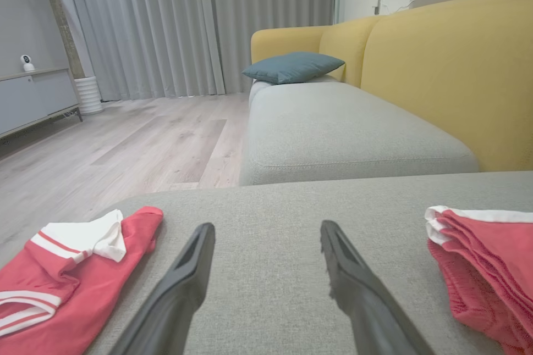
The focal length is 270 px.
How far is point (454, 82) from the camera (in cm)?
73.7
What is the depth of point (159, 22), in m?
3.157
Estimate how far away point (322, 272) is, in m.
0.258
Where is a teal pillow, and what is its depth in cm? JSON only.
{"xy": [292, 67], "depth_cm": 155.8}
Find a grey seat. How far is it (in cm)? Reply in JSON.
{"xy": [342, 129], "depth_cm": 69.1}
